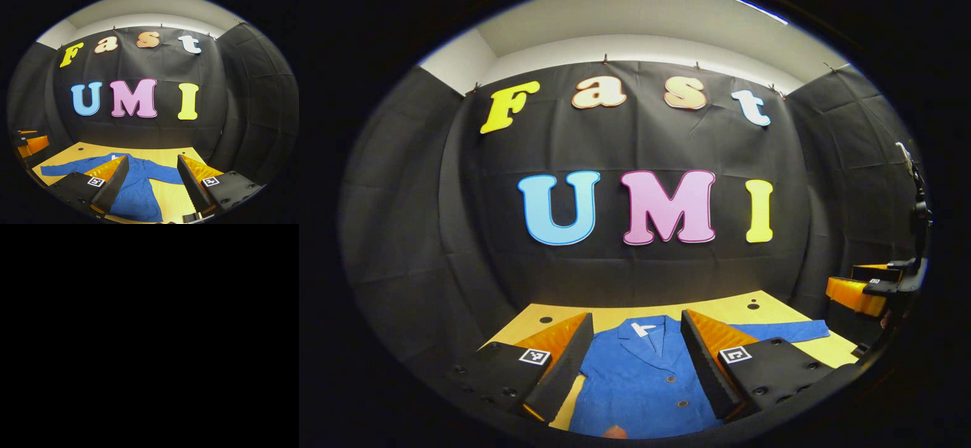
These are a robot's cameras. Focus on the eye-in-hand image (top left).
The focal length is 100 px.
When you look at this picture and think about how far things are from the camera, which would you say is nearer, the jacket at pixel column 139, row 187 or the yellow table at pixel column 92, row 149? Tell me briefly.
Closer: the jacket
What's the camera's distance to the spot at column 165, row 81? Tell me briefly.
The depth is 27.2 inches.
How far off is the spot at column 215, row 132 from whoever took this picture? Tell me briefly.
It's 28.6 inches away.
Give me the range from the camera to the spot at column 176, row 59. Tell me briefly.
Roughly 26.7 inches from the viewpoint.
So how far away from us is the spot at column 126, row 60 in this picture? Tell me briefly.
The spot at column 126, row 60 sits about 27.3 inches away.
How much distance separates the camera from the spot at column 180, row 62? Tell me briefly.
Around 26.7 inches.
